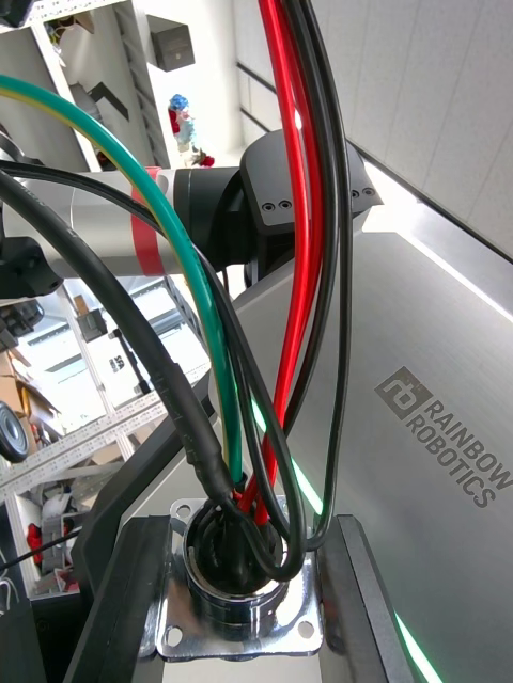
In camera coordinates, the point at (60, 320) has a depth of 349.4 centimetres.
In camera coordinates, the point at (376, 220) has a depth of 22.7 centimetres.
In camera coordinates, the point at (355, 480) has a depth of 16.3 centimetres.
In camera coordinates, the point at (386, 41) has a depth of 220.8 centimetres.
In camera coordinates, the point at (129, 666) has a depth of 6.7 centimetres.
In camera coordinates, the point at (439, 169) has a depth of 228.0 centimetres.
